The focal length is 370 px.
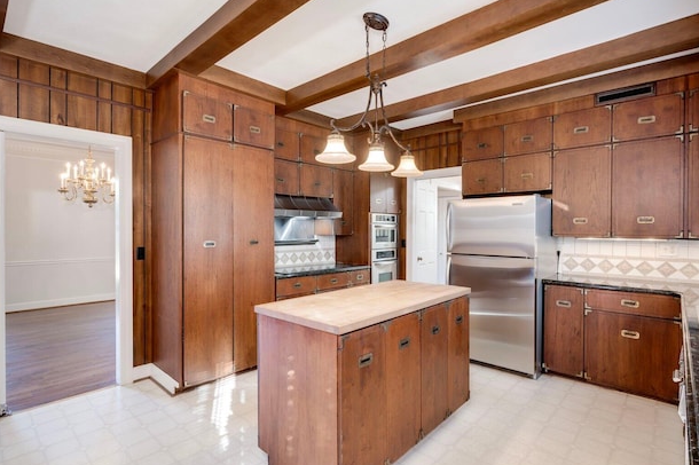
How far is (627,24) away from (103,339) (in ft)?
19.9

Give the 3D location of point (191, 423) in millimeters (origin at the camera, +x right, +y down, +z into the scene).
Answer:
(-1134, 1370, 2648)

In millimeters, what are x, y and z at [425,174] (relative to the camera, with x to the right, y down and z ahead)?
(1037, -792, 5071)

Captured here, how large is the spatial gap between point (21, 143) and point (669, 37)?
26.7 feet

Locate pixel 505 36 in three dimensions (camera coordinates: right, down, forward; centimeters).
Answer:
(100, -126, 238)

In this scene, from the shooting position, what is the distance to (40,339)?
452cm

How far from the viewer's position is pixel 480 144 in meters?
4.25

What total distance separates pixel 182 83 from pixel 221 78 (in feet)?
1.10

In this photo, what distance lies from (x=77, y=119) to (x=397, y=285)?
2971mm

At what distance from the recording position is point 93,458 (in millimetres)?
2237

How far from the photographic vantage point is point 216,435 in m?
2.50

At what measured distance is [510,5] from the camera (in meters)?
2.20

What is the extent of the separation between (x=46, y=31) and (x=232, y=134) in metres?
1.45

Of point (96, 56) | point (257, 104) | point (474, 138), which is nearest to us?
point (96, 56)

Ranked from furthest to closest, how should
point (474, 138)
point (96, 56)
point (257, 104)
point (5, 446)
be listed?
point (474, 138) > point (257, 104) > point (96, 56) > point (5, 446)

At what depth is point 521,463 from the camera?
7.36ft

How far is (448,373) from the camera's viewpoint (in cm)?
264

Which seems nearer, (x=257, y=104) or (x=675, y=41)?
(x=675, y=41)

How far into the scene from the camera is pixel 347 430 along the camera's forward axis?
181 centimetres

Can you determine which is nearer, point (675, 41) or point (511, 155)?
point (675, 41)

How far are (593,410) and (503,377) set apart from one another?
2.55 feet

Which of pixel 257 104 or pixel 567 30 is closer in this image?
pixel 567 30

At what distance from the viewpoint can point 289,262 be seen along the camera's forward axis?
4594 millimetres
